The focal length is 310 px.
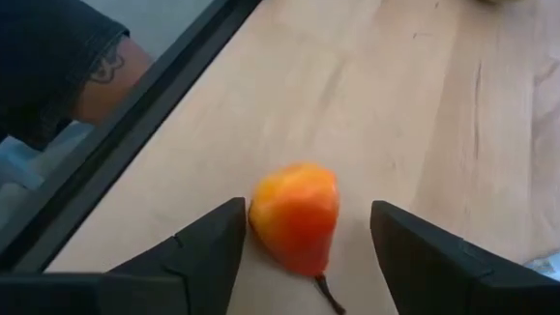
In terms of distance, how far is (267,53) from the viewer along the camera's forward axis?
0.148 meters

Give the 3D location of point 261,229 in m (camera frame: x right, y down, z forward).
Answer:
(-0.006, 0.023, 0.099)

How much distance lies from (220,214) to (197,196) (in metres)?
0.025

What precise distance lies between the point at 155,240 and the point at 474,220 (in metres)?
0.119

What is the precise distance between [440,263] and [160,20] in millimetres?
1346

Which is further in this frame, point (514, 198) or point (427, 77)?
point (427, 77)

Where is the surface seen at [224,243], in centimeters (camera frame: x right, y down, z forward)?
(-1.4, 2.2, 8.2)

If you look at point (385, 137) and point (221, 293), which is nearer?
point (221, 293)

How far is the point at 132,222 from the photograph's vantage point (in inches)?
4.15

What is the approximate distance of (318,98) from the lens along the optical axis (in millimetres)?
140

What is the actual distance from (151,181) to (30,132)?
470 mm

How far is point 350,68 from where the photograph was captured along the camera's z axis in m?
0.151

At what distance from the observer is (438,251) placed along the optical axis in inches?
2.65

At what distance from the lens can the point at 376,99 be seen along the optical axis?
0.144 meters

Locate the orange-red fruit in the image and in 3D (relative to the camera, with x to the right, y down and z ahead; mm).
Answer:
(295,219), at (5, 19, 96)

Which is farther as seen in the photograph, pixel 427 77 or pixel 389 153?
pixel 427 77

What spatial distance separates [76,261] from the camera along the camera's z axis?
3.85 inches

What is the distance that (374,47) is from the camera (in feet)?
0.524
